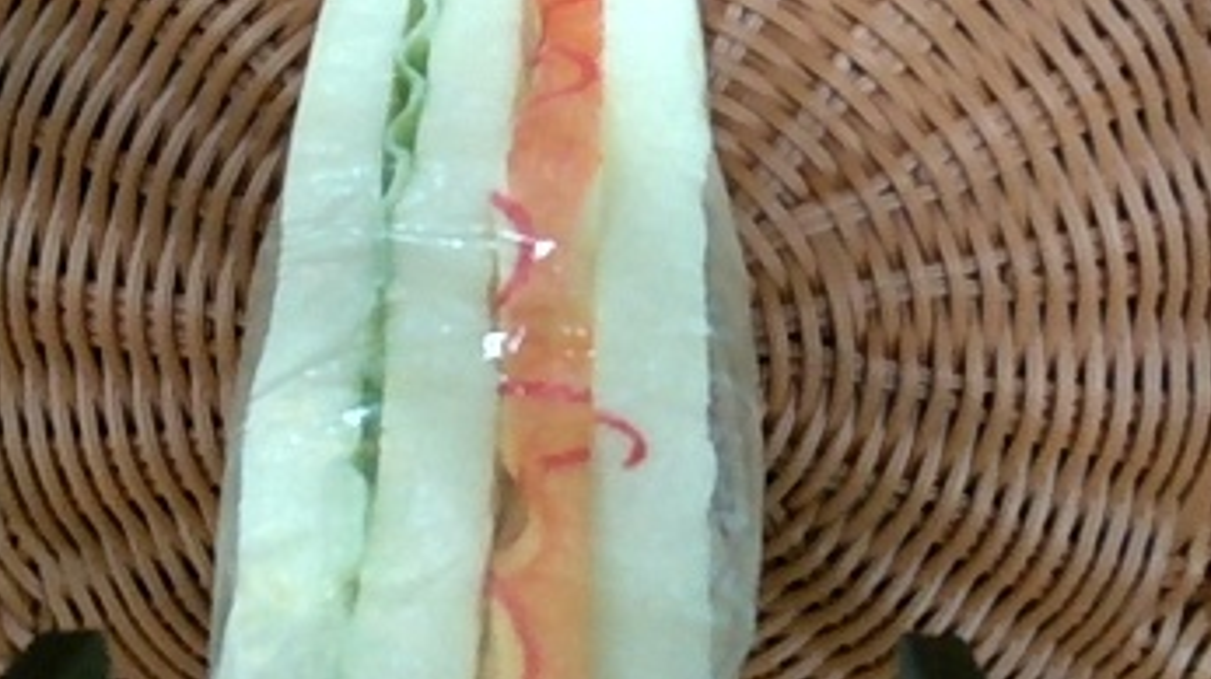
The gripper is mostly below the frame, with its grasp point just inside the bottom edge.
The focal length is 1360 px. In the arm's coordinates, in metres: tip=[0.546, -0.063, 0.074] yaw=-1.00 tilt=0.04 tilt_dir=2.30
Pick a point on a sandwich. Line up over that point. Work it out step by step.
Sandwich: at (502, 593)
Going straight down, the gripper lands at: (514, 659)
Offset right in the picture ≈ 0.002 m
Offset up in the picture ≈ 0.022 m
Picture right, in the arm's axes = (cos(yaw), sin(yaw)) = (cos(-1.00), sin(-1.00)) = (0.540, -0.841)
Picture up, in the arm's axes = (-sin(yaw), cos(yaw)) = (0.841, 0.540)
Move = offset right × picture right + offset up × picture up = 0.002 × (0.540, -0.841) + 0.022 × (0.841, 0.540) = (0.020, 0.010) m
Goal = tip + move = (0.546, -0.063) + (0.020, 0.010) = (0.566, -0.053) m
Length of the move = √(0.020² + 0.010²) = 0.022 m
Lined up before moving (within 0.02 m)? 0.022 ≥ 0.02, so no
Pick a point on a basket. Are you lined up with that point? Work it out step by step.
Basket: at (1167, 68)
Going straight down, the gripper lands at: (514, 659)
Offset right in the picture ≈ 0.094 m
Offset up in the picture ≈ 0.067 m
Picture right, in the arm's axes = (cos(yaw), sin(yaw)) = (cos(-1.00), sin(-1.00)) = (0.540, -0.841)
Picture up, in the arm's axes = (-sin(yaw), cos(yaw)) = (0.841, 0.540)
Move = offset right × picture right + offset up × picture up = 0.094 × (0.540, -0.841) + 0.067 × (0.841, 0.540) = (0.107, -0.043) m
Goal = tip + move = (0.546, -0.063) + (0.107, -0.043) = (0.653, -0.106) m
Length of the move = √(0.107² + (-0.043)²) = 0.115 m
Lined up (within 0.02 m)? 0.115 ≥ 0.02, so no
